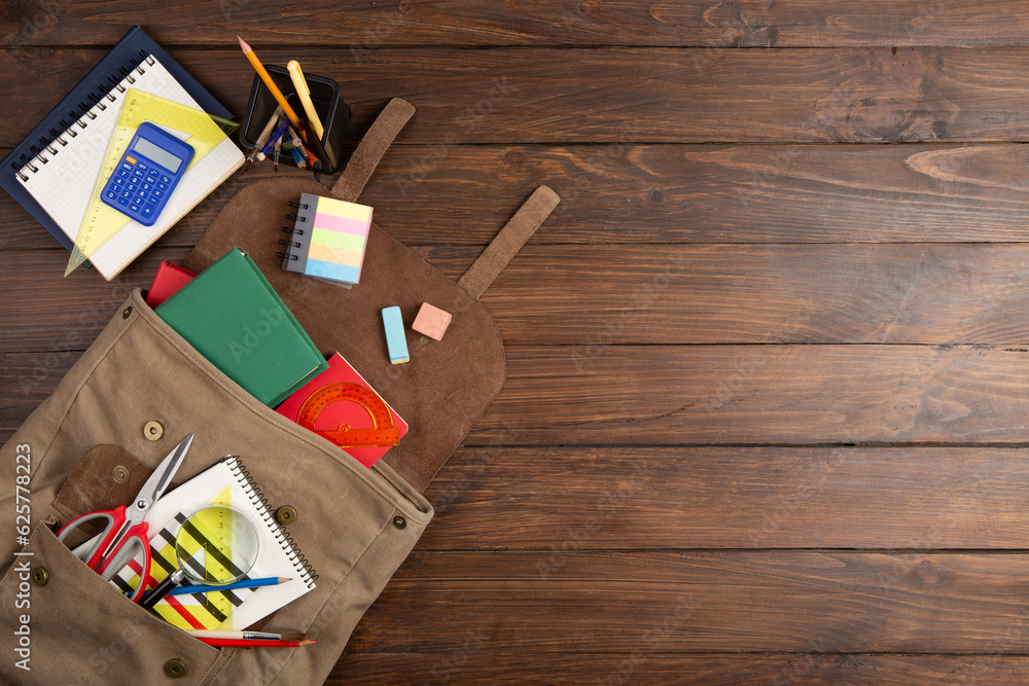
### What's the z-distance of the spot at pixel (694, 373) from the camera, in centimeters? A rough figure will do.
It's roughly 79 cm from the lens.

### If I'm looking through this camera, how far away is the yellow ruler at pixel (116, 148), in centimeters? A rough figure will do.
About 73 cm from the camera.

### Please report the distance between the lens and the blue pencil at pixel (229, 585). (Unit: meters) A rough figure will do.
The blue pencil at pixel (229, 585) sits about 0.63 m away.

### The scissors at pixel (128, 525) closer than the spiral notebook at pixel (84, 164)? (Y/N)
Y

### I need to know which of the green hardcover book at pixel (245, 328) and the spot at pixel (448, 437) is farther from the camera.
The spot at pixel (448, 437).

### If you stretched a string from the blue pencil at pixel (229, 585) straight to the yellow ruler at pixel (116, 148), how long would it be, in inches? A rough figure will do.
It's about 18 in.

